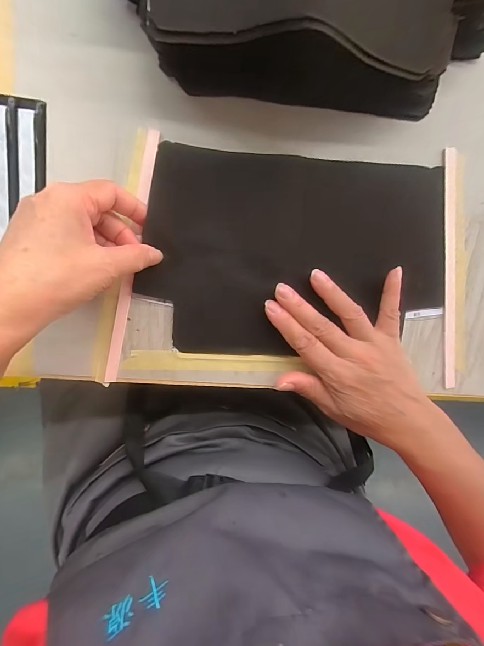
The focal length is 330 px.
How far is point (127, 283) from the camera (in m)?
0.279
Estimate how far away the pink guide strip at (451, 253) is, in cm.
30.5
